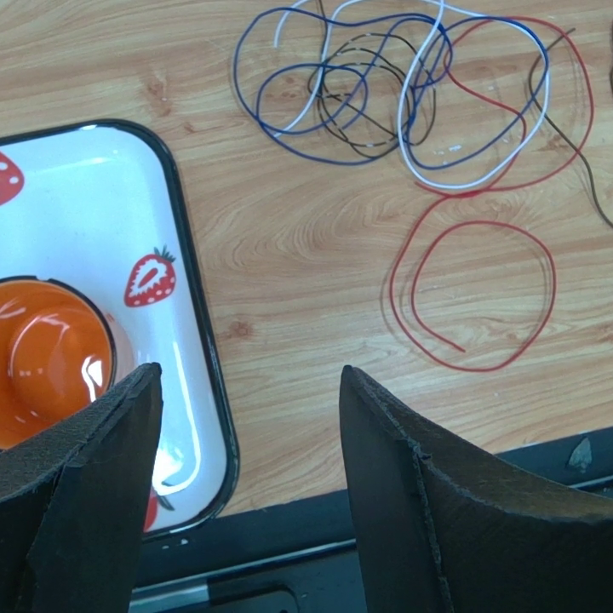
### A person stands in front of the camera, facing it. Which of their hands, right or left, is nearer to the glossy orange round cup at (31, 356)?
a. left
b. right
b

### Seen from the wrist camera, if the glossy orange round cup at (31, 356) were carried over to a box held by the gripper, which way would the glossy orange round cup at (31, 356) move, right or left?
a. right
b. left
a

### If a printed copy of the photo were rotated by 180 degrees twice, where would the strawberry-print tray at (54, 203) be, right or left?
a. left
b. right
a

